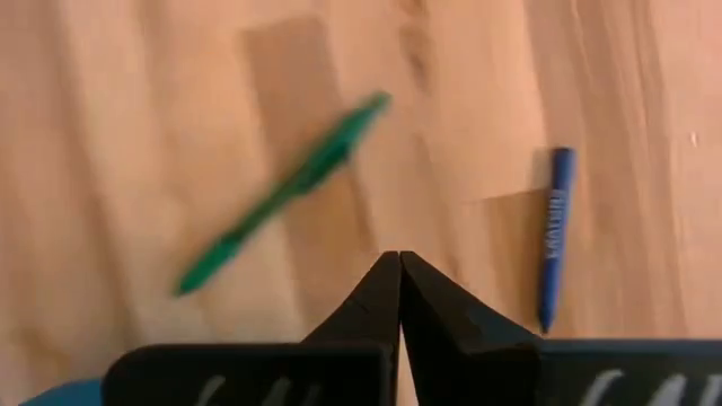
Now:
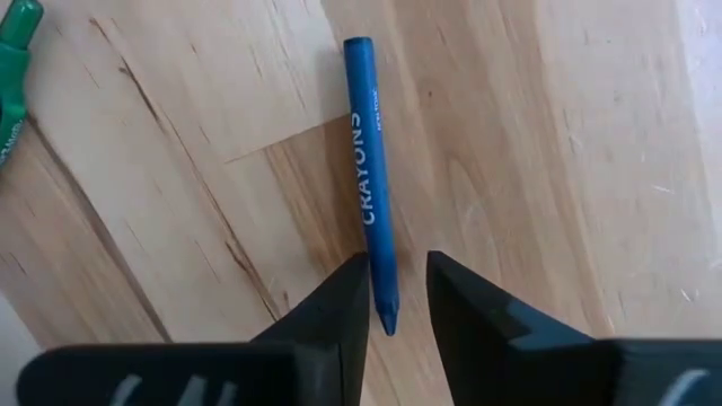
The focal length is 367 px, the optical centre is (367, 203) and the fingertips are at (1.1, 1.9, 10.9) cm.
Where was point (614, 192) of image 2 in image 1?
[705, 259]
